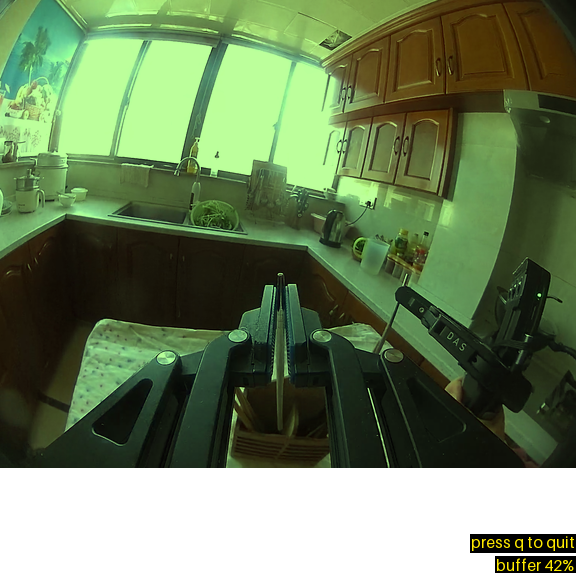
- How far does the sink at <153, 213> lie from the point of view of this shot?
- about 4.5 feet
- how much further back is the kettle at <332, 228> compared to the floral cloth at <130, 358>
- about 3.7 feet
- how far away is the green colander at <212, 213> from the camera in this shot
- about 4.7 feet
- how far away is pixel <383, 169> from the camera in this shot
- about 4.0 feet
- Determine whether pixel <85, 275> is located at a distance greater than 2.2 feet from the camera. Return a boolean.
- true
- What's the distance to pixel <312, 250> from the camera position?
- about 4.3 feet
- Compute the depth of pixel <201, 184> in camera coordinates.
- about 5.2 feet
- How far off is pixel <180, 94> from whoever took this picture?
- about 5.0 feet
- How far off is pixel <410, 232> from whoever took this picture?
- about 4.3 feet
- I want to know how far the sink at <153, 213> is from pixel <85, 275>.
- about 2.0 feet
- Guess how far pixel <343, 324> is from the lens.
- about 3.1 feet
